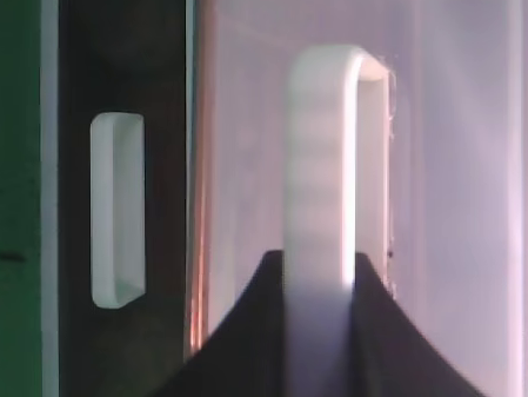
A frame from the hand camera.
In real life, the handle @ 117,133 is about 9.6 centimeters long.
